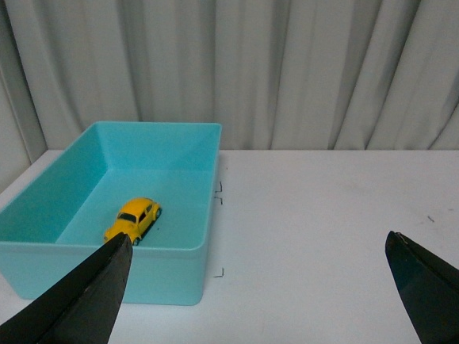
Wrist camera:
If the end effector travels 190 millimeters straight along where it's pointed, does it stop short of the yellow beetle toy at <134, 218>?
yes
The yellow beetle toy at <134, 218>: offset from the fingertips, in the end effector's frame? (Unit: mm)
left 130 millimeters / down 199 millimeters / forward 255 millimeters
